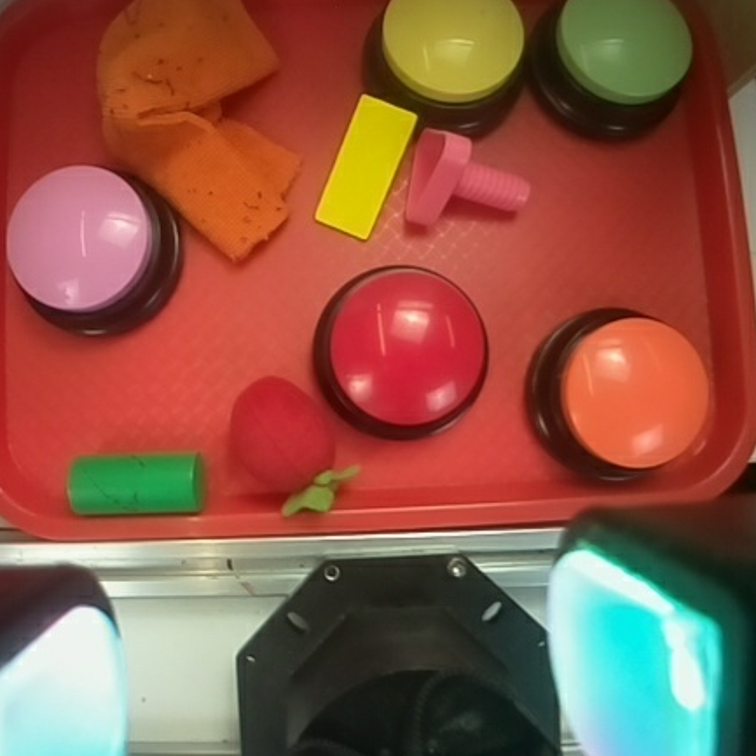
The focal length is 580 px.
[INFO] the green button z-depth (cm): 28.1
[INFO] breadth of the block (cm): 2.8
[INFO] range to the block (cm): 27.0
[INFO] the block longest dimension (cm): 6.6
